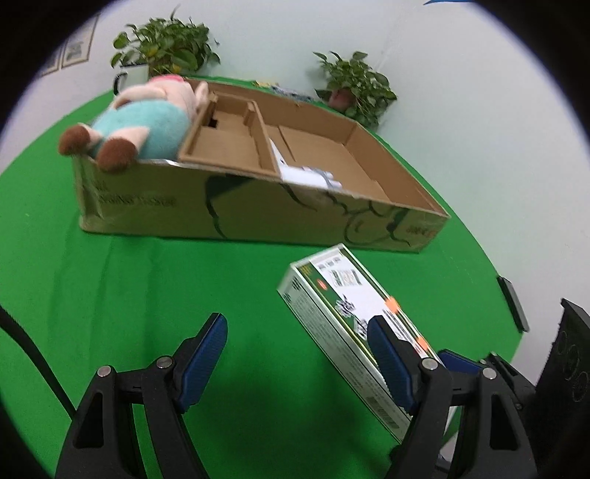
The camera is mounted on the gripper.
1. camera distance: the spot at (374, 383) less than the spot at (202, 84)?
yes
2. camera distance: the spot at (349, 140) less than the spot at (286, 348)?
no
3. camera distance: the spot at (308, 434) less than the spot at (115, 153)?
no
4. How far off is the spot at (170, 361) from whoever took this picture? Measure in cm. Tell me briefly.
Close to 6.9 cm.
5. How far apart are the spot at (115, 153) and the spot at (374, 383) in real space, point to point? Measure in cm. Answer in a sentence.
That's roughly 21.7 cm.
